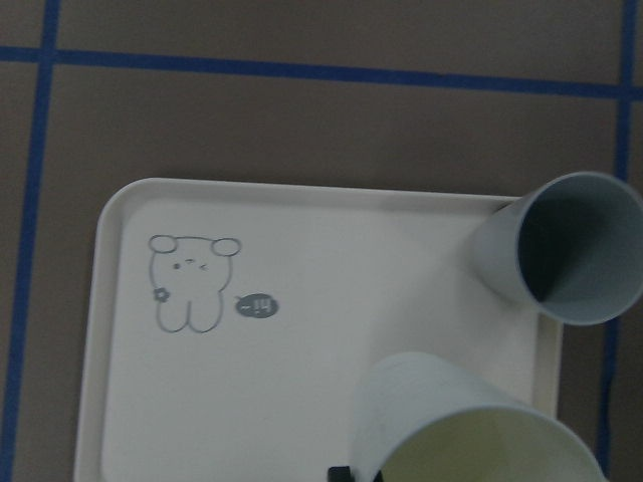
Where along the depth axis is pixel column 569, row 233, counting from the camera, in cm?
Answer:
30.0 cm
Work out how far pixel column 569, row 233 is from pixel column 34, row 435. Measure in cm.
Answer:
36.9 cm
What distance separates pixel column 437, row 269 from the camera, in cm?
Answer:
31.9 cm
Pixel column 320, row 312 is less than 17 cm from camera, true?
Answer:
no
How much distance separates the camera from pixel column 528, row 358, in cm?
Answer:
31.8 cm
